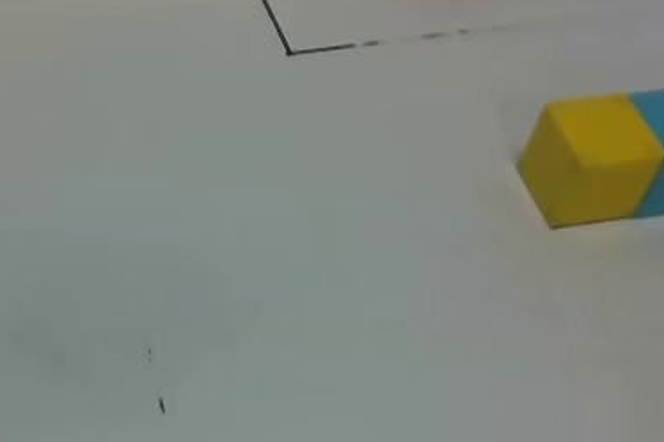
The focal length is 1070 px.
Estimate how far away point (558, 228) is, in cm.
47.3
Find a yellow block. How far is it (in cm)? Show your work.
Location: (592, 160)
Edges: (584, 98), (600, 221)
Size in the image = sqrt((600 - 584)**2 + (221 - 98)**2) = 124 px
True size ~ 5.3 cm
Distance from the camera = focal length * true size / size in the image = 1070 * 5.3 / 124 = 45.7 cm
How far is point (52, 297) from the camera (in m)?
0.436
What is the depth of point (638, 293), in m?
0.455
